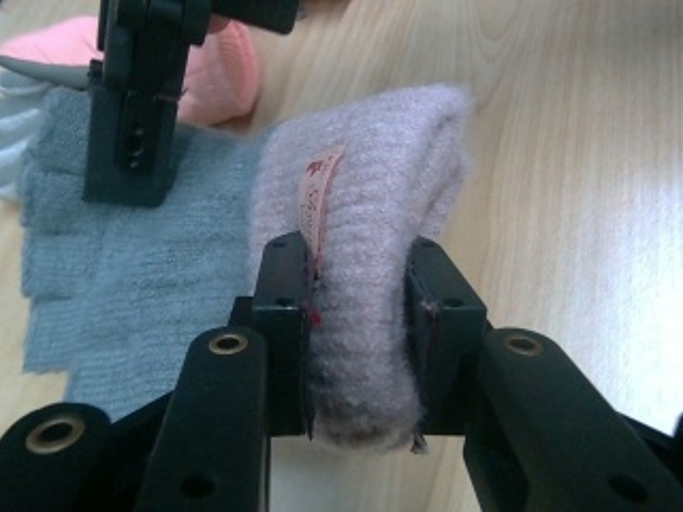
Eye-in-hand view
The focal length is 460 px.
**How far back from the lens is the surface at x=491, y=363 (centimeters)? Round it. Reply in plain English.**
From where the picture was taken, the surface at x=491, y=363 is about 7 cm away.

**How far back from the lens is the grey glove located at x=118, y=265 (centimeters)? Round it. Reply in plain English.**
From where the picture was taken, the grey glove located at x=118, y=265 is about 15 cm away.

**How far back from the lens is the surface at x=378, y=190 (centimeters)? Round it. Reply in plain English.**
From where the picture was taken, the surface at x=378, y=190 is about 10 cm away.

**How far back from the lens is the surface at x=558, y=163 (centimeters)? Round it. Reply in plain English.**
From where the picture was taken, the surface at x=558, y=163 is about 21 cm away.

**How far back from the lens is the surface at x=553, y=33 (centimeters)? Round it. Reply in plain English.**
From where the picture was taken, the surface at x=553, y=33 is about 24 cm away.

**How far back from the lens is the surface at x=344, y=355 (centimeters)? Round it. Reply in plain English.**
From where the picture was taken, the surface at x=344, y=355 is about 9 cm away.

